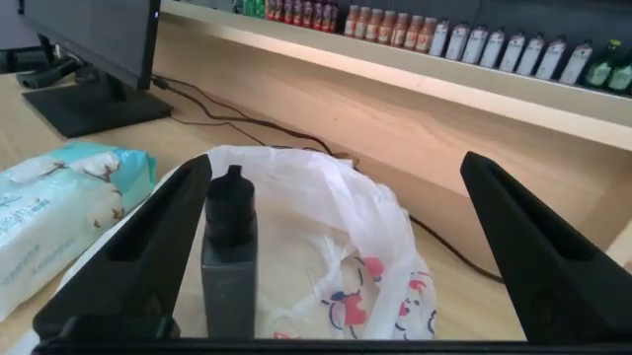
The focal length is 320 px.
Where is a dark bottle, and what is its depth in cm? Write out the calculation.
Location: (229, 246)
Edges: (202, 252), (256, 252)
Apparent size = 256 - 202 = 54 px
Real size: about 2.7 cm
Depth = focal length * real size / apparent size = 320 * 2.7 / 54 = 16.0 cm
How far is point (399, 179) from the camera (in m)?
0.490
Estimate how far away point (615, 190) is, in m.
0.361
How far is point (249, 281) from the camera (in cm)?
16.6
